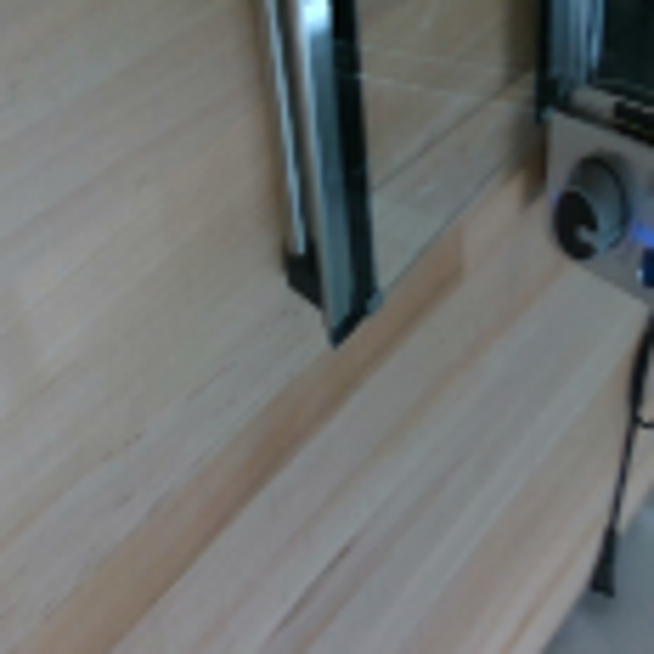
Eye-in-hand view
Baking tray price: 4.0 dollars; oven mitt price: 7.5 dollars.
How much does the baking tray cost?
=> The baking tray costs 4.0 dollars.
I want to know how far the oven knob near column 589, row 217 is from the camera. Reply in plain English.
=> The oven knob near column 589, row 217 sits about 389 mm away.
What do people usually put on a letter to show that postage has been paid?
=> A stamp
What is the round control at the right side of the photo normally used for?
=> It is normally turned by hand to adjust a setting on the appliance.
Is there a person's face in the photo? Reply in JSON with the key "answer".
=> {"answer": "no"}
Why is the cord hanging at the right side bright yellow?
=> The cord at the right side is black, not bright yellow.
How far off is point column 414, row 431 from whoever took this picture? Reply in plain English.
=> 439 mm, roughly.
